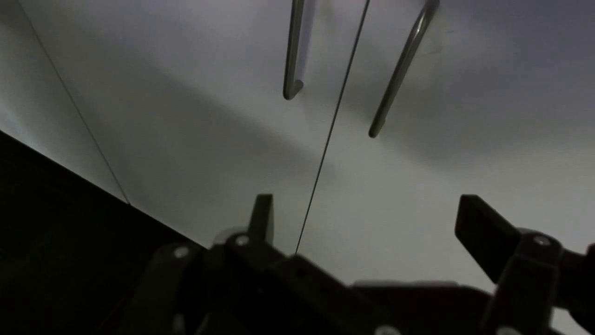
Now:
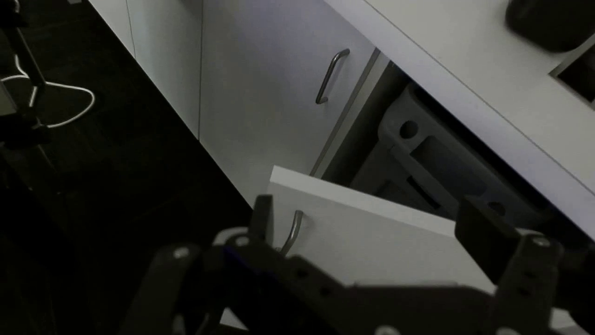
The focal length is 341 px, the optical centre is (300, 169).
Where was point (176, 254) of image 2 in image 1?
on the gripper
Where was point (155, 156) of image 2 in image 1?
[85, 243]
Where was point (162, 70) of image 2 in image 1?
[40, 129]
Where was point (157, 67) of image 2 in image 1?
[32, 127]
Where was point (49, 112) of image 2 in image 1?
out of view
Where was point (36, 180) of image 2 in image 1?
out of view
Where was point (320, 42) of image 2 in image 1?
out of view
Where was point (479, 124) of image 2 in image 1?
out of view
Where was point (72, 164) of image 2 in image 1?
out of view
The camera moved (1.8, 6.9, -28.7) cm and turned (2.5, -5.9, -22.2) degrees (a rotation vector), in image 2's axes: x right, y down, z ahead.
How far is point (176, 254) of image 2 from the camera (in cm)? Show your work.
Same point in image 1: it moves with the camera, so can't triangulate
Depth: about 10.5 cm
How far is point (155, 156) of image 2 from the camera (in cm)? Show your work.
Same point in image 1: (85, 243)
Lens distortion: small
Without the rotation = (85, 243) rotated by (-2.5, 5.9, 22.2) degrees = (116, 178)
Parallax in x = 116 - 155 = -39 px
Pixels from centre = 116 - 300 = -184 px
Depth = (focal length * move right - pixels from centre * move ahead) / parallax = (341 * 1.8 - (-184) * (-28.7)) / (-39) = (613.8 - 5280.8) / (-39) = -4667 / (-39) = 119.7 cm
